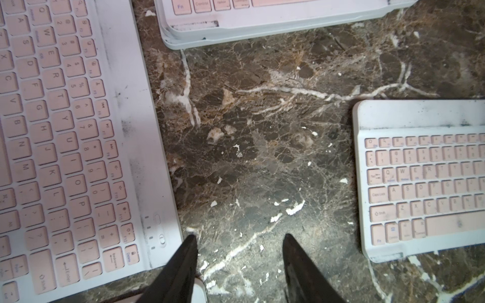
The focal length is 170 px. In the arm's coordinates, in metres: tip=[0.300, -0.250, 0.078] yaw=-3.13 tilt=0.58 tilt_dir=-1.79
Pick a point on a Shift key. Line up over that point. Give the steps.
Shift key: at (39, 259)
Spot straight below the gripper: (229, 212)
Error right in the image ~ -0.146 m
Error up in the image ~ -0.026 m
Image right, in the arm's axes = (cos(yaw), sin(yaw)) = (cos(-3.13), sin(-3.13)) = (-1.000, -0.012)
Image up, in the arm's axes = (-sin(yaw), cos(yaw)) = (0.012, -1.000)
Move = error right * image right + error up * image up = -0.146 * (-1.000, -0.012) + (-0.026) * (0.012, -1.000) = (0.146, 0.028) m
Goal = tip + move = (0.300, -0.250) + (0.146, 0.028) = (0.446, -0.222) m
Length of the move = sqrt(0.146**2 + 0.028**2) = 0.149 m
Lined up to begin with (within 0.02 m)? 0.149 >= 0.02, so no
